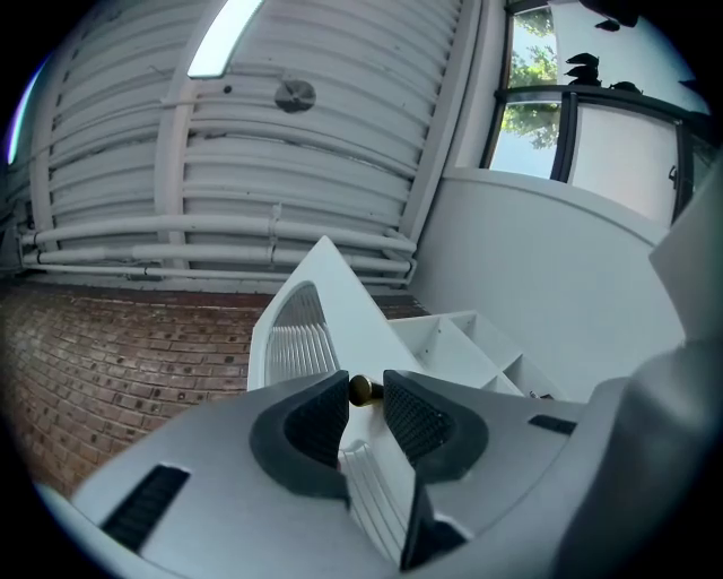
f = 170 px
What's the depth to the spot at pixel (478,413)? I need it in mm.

45 millimetres

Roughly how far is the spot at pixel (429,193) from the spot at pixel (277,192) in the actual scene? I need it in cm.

117 centimetres

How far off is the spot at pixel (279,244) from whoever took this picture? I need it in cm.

95 centimetres

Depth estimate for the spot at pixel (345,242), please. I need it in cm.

101 centimetres

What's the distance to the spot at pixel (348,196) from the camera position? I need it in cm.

125 centimetres

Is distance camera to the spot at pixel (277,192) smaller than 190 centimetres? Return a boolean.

true

